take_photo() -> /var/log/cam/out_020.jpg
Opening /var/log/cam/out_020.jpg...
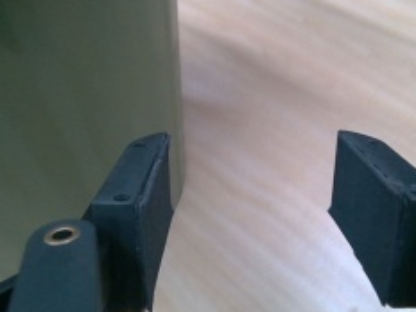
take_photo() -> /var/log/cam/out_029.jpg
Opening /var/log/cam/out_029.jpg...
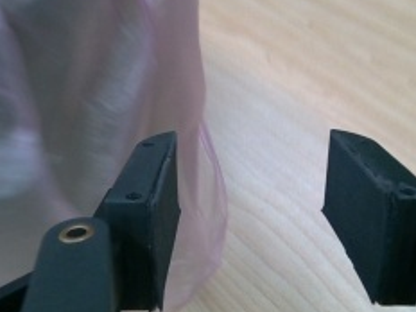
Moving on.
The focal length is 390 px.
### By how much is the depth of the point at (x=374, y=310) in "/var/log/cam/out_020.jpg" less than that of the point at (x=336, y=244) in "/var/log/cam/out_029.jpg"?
46 mm

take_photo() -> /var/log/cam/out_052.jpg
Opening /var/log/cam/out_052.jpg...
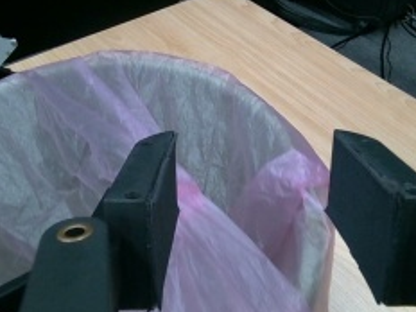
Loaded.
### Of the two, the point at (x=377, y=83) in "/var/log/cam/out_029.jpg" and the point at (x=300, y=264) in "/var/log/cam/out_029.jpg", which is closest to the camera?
the point at (x=300, y=264) in "/var/log/cam/out_029.jpg"

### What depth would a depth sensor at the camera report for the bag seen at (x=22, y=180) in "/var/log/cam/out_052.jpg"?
around 235 mm

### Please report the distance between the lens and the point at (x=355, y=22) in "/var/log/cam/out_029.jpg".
around 369 mm

